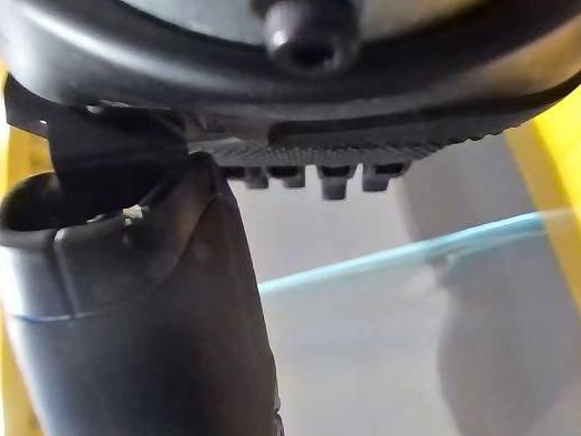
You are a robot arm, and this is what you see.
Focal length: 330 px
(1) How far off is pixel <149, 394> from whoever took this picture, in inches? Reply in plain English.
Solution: From where the picture was taken, pixel <149, 394> is about 2.2 in away.
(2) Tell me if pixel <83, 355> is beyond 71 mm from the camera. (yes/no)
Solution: No
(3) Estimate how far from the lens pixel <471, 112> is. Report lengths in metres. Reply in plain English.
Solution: Pixel <471, 112> lies at roughly 0.064 m from the camera.
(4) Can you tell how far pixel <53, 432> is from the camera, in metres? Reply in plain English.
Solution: The z-distance from the camera to pixel <53, 432> is 0.057 m.
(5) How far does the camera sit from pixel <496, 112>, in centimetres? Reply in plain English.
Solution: Pixel <496, 112> has a depth from the camera of 6.5 cm.
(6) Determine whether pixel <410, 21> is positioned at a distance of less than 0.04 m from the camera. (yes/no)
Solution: No
